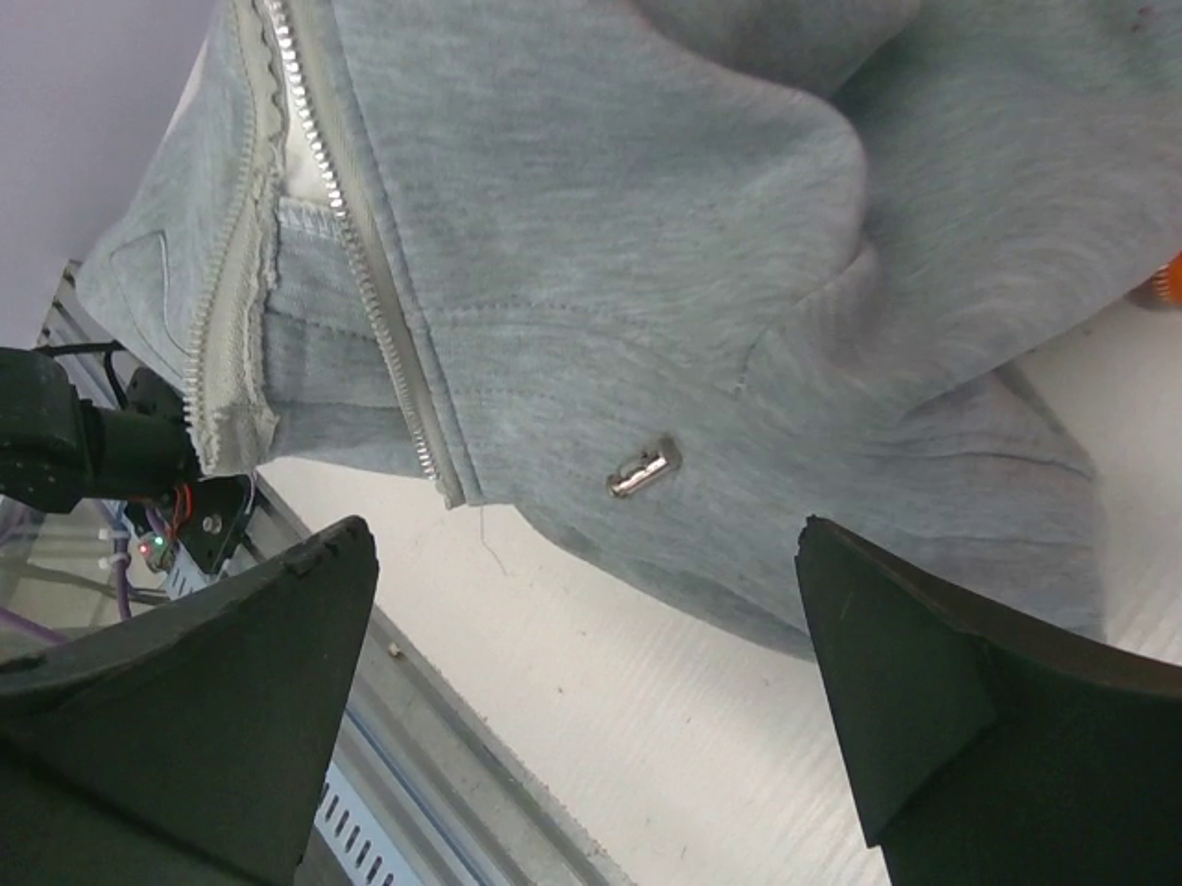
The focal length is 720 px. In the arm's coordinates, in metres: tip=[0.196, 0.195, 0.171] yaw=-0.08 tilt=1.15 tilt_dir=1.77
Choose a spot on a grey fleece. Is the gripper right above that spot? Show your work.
Grey fleece: at (765, 231)
Spot straight below the gripper: (714, 547)
Error right in the image ≈ 0.031 m
Error up in the image ≈ 0.072 m
Image right, in the arm's axes = (cos(yaw), sin(yaw)) = (cos(-0.08), sin(-0.08)) = (0.997, -0.080)
Image up, in the arm's axes = (-sin(yaw), cos(yaw)) = (0.080, 0.997)
Move = error right · image right + error up · image up = 0.031 · (0.997, -0.080) + 0.072 · (0.080, 0.997) = (0.037, 0.069) m
New position = tip + move = (0.196, 0.195) + (0.037, 0.069) = (0.233, 0.264) m
Distance to move = √(0.037² + 0.069²) = 0.078 m
Lined up (within 0.02 m)? 0.078 ≥ 0.02, so no
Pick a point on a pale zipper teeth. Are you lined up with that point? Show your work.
Pale zipper teeth: at (355, 250)
Spot straight below the gripper: (714, 547)
Error right in the image ≈ -0.057 m
Error up in the image ≈ 0.071 m
Image right, in the arm's axes = (cos(yaw), sin(yaw)) = (cos(-0.08), sin(-0.08)) = (0.997, -0.080)
Image up, in the arm's axes = (-sin(yaw), cos(yaw)) = (0.080, 0.997)
Move = error right · image right + error up · image up = -0.057 · (0.997, -0.080) + 0.071 · (0.080, 0.997) = (-0.051, 0.075) m
New position = tip + move = (0.196, 0.195) + (-0.051, 0.075) = (0.145, 0.270) m
Distance to move = √((-0.051)² + 0.075²) = 0.091 m
Lined up (within 0.02 m)? 0.091 ≥ 0.02, so no
